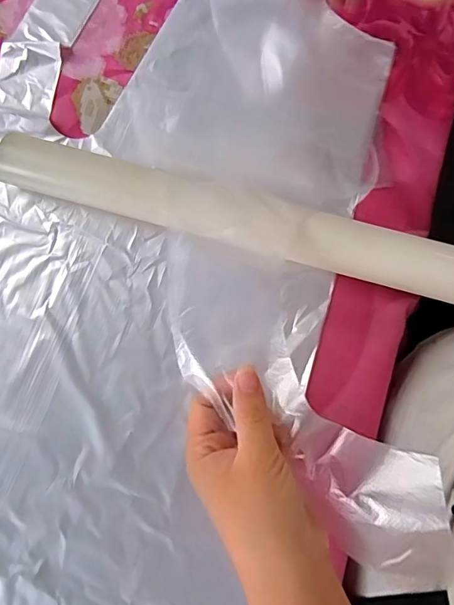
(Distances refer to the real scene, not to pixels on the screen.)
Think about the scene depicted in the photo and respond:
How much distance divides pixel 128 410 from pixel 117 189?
6.17 inches

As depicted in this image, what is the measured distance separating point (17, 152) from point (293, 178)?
0.206 metres

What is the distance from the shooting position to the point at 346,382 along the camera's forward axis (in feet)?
1.104

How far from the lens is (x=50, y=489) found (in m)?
0.318

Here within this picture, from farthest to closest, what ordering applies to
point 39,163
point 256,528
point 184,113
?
1. point 184,113
2. point 39,163
3. point 256,528

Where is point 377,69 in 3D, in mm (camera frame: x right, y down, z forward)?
(123, -193, 351)

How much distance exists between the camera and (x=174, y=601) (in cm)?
32.2

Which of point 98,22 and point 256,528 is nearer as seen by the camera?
point 256,528

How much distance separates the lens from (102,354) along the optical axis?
328 millimetres

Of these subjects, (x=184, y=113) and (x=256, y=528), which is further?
(x=184, y=113)

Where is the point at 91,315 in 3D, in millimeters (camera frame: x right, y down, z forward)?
(-101, 7, 328)

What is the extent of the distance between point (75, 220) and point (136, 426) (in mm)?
157

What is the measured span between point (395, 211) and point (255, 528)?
0.780 feet

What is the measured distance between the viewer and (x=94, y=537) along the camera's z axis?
32.1cm

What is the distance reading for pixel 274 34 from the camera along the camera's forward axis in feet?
0.913

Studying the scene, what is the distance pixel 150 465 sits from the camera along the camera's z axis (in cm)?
32.7

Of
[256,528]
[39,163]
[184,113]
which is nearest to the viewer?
[256,528]

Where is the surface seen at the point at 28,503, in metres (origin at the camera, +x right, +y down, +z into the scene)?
(-0.135, 0.131, 0.318)

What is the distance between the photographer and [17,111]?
1.068 feet

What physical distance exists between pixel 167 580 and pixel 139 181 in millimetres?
264

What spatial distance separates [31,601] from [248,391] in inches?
8.06

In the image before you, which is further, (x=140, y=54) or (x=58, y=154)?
(x=140, y=54)

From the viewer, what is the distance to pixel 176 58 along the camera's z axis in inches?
13.45
